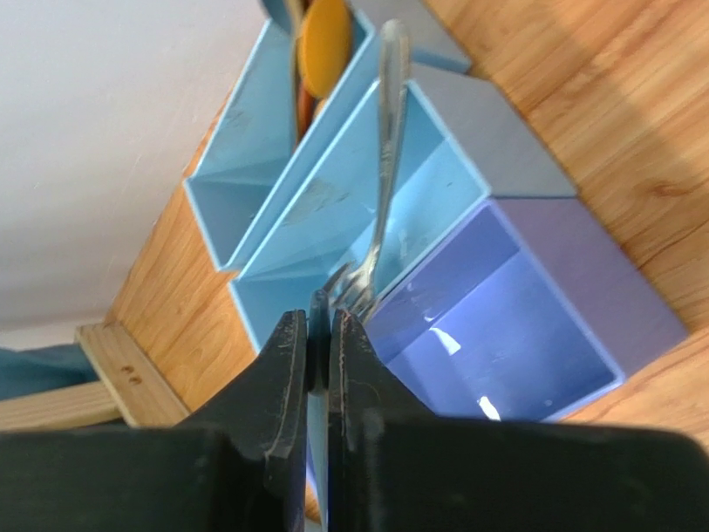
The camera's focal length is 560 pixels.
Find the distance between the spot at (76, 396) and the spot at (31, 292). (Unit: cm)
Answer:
approx. 13.1 centimeters
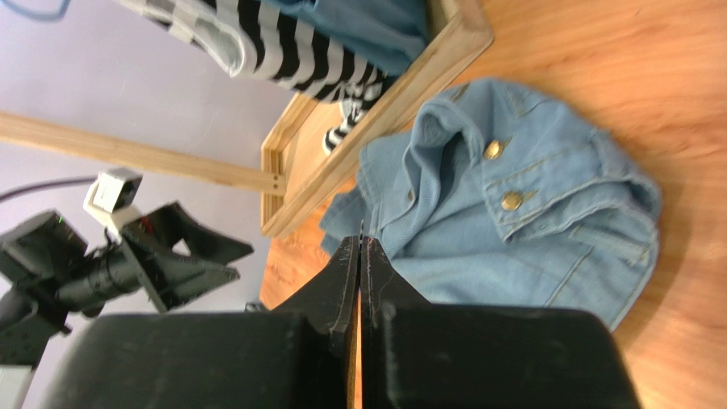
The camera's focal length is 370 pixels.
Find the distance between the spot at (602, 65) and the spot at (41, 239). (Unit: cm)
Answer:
approx. 55.8 centimeters
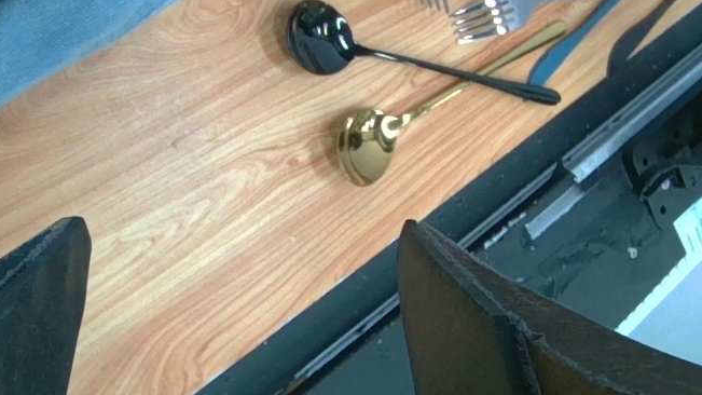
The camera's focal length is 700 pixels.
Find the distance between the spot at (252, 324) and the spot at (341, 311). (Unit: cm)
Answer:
approx. 6.1 centimeters
